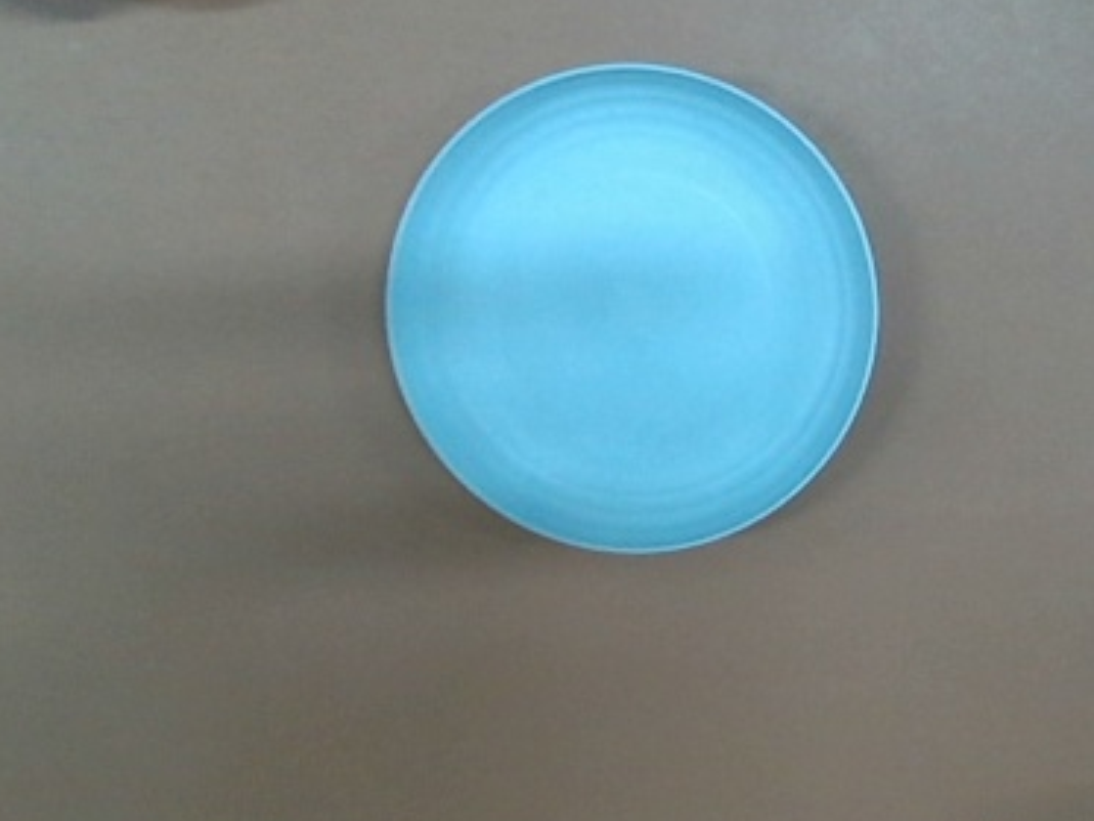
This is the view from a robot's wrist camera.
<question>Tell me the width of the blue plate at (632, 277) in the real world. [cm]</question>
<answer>roughly 20.4 centimetres</answer>
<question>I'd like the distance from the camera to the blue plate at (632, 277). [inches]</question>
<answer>roughly 18.8 inches</answer>
